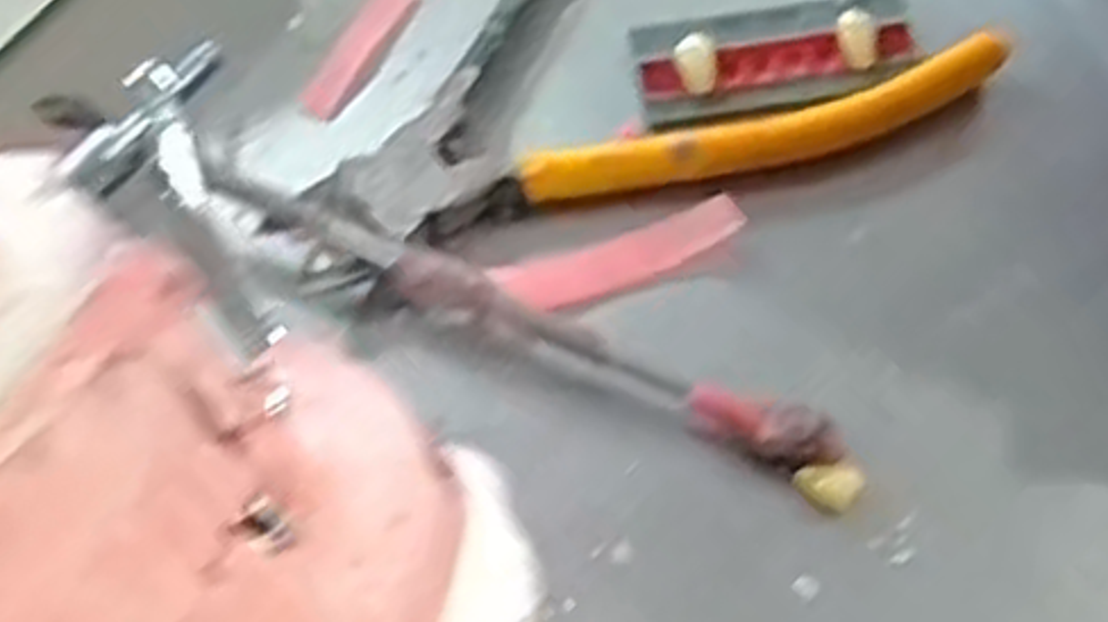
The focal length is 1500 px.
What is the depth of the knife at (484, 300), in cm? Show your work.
Edge pixels: (212, 155), (863, 486)
Real size parallel to the image plane ≈ 13.9 cm
Size in the image = √((863 - 212)² + (486 - 155)²) = 730 px
Depth = focal length · real size / size in the image = 1500 · 13.9 / 730 = 28.6 cm
